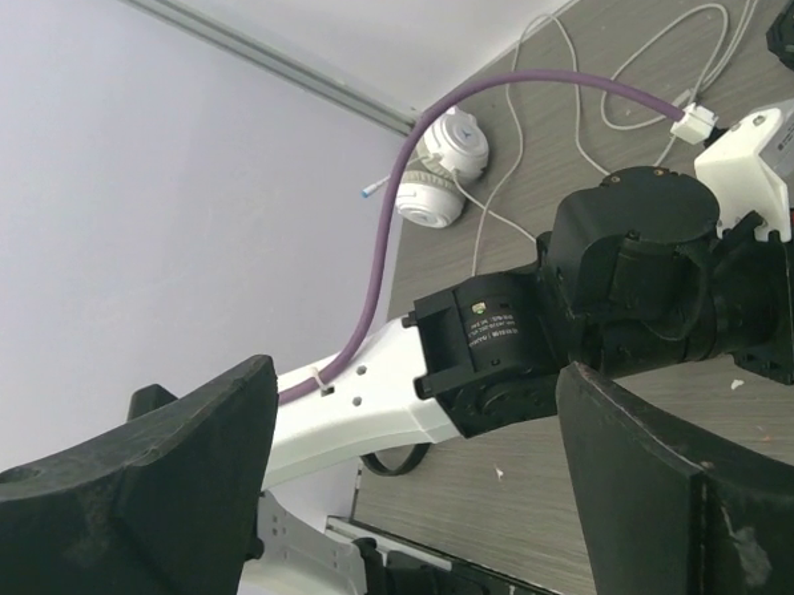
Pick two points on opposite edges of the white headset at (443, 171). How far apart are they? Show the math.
True size ≈ 16.6 cm
Edge pixels: (418, 222), (471, 115)
Size in the image = √((471 - 418)² + (222 - 115)²) = 119 px
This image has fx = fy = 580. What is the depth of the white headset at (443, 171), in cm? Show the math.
Depth = focal length × true size / size in the image = 580 × 16.6 / 119 = 80.9 cm
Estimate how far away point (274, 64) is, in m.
0.970
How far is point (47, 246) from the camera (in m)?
0.765
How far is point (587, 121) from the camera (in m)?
0.667
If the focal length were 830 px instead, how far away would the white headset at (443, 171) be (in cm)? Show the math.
Depth = focal length × true size / size in the image = 830 × 16.6 / 119 = 115.8 cm
